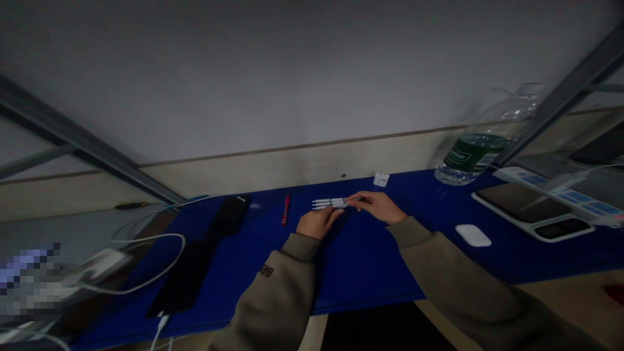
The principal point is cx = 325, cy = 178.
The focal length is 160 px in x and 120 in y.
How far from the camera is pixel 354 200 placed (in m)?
0.368

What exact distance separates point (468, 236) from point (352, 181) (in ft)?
1.114

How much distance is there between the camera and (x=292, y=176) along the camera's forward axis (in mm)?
546

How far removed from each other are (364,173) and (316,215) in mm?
292

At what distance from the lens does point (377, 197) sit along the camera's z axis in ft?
1.177

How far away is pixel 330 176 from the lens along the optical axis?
557mm

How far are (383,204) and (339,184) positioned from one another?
223mm

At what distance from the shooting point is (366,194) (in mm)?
374

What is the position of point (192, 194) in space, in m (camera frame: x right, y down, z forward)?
(-0.462, 0.075, 0.551)

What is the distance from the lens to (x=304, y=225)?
34.8cm

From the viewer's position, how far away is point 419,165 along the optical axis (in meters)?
0.559

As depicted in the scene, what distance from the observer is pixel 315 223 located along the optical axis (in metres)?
0.336

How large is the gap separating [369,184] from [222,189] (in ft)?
1.686

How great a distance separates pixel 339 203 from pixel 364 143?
0.247 metres

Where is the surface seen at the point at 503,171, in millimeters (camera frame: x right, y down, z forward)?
(551, -27, 492)

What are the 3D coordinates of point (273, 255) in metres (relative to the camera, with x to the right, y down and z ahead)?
(-0.099, 0.197, 0.304)

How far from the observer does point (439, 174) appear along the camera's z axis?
19.86 inches
